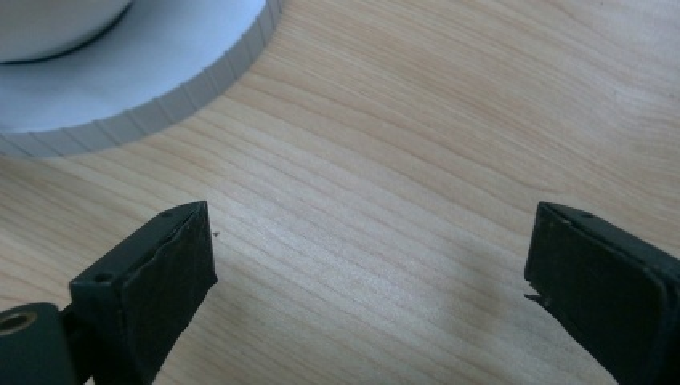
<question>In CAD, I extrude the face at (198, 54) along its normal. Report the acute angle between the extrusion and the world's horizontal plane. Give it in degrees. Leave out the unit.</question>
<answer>89</answer>
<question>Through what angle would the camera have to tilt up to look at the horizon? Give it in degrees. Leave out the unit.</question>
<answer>68</answer>
